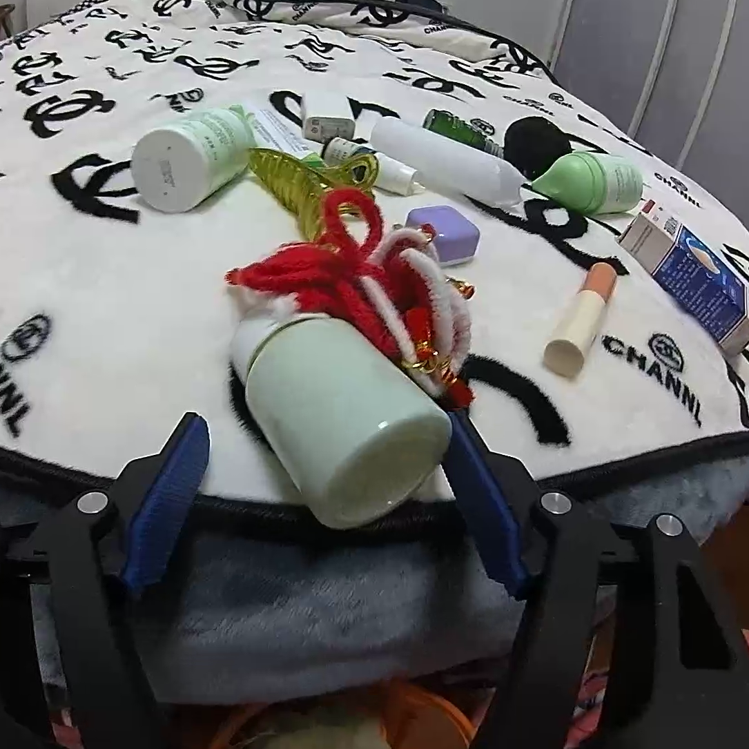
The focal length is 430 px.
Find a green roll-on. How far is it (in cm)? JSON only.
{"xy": [591, 181], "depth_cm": 24.0}
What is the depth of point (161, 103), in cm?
32.1
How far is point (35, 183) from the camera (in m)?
0.216
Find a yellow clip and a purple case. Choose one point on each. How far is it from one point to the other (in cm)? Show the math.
Yellow clip: at (302, 181), depth ≈ 20.5 cm
Purple case: at (444, 235), depth ≈ 19.3 cm
Gap in the image plane ≈ 7.3 cm
Depth gap = 20.5 − 19.3 = 1.2 cm
Distance = √(gap in the image plane² + depth gap²) = √(7.3² + 1.2²) = 7.4 cm
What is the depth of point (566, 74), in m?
1.900
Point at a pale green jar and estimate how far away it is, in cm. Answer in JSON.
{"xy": [343, 411], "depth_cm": 9.5}
